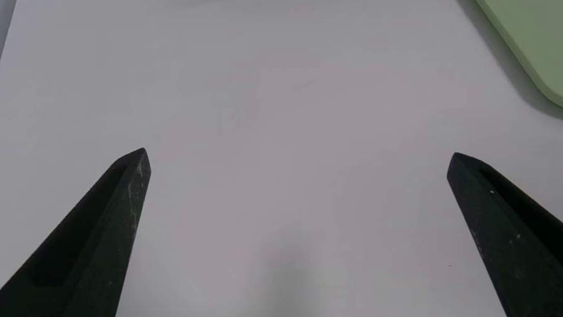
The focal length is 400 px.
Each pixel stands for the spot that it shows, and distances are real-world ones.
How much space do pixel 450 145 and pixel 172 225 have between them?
0.187 metres

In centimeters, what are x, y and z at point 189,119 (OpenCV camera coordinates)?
(-7.0, -3.0, 30.8)

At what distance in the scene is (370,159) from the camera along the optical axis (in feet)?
0.879

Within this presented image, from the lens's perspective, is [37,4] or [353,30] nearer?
[353,30]

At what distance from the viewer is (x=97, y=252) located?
0.081 metres

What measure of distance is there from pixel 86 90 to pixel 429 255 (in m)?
0.298

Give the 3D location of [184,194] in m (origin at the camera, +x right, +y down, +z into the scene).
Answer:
(-0.067, 0.024, 0.272)

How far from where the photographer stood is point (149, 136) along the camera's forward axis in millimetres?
304

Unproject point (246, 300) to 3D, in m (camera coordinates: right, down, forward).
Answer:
(-0.020, 0.082, 0.228)

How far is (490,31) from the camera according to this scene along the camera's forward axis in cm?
31.4

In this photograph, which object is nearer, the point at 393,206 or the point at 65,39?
the point at 393,206

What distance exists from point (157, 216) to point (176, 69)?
136 millimetres

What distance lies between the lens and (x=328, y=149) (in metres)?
0.276

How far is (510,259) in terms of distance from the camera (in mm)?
92

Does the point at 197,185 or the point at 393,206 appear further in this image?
the point at 197,185

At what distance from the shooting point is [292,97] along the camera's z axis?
30.6 cm

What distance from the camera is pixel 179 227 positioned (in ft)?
0.851

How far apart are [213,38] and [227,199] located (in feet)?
0.526

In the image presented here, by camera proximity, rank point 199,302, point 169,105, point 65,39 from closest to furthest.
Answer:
point 199,302, point 169,105, point 65,39

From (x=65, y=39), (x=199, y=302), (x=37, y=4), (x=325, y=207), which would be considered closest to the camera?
(x=199, y=302)

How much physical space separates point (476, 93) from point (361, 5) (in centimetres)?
12.7

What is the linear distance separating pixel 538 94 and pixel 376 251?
15.9 cm

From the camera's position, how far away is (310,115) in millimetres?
294
